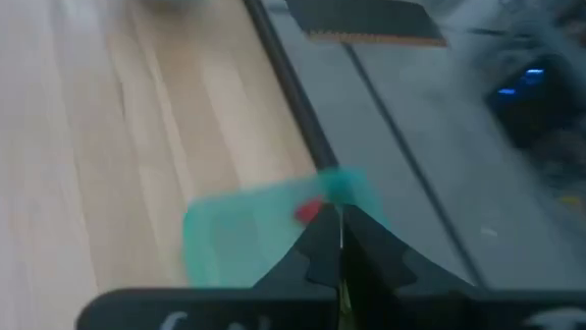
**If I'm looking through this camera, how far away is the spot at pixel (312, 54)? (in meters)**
about 1.994 meters

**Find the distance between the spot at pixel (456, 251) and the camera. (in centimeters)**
about 169.3 centimeters

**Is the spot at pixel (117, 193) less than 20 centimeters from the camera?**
no

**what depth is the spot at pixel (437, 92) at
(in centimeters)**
about 241.2 centimeters

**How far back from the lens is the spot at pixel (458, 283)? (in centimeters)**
about 5.6 centimeters

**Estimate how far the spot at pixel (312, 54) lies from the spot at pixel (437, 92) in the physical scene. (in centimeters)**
about 104.4 centimeters

